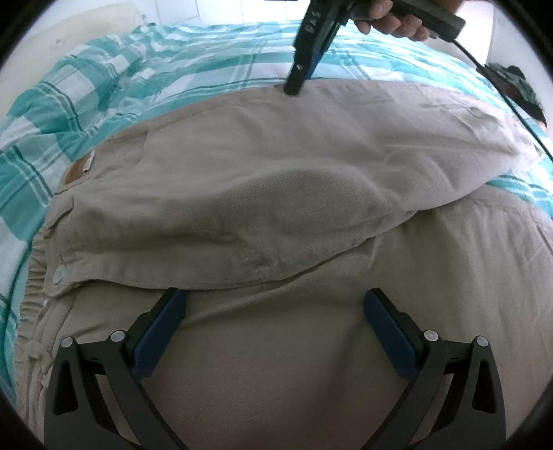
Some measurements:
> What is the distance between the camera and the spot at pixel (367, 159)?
14.2 cm
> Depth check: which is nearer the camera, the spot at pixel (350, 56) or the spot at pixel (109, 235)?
the spot at pixel (109, 235)
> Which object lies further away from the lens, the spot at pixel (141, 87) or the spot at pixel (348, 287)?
the spot at pixel (141, 87)
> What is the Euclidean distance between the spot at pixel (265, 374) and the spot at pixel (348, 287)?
5.6 cm
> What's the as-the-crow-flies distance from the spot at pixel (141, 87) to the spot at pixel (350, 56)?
42.7 cm
